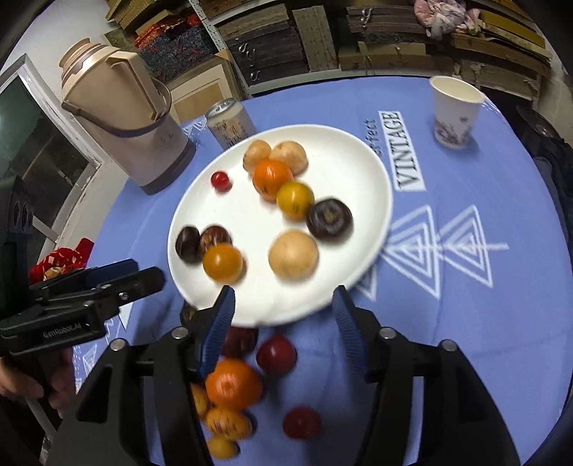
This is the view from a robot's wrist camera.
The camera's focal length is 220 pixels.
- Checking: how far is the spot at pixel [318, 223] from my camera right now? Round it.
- approximately 20 centimetres
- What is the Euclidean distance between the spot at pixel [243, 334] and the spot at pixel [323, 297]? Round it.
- approximately 8 centimetres
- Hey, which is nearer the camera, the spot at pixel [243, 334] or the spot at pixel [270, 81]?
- the spot at pixel [243, 334]
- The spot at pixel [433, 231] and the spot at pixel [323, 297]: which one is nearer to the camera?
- the spot at pixel [323, 297]
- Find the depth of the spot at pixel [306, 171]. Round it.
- approximately 26 centimetres
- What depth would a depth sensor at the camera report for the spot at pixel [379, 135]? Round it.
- approximately 27 centimetres
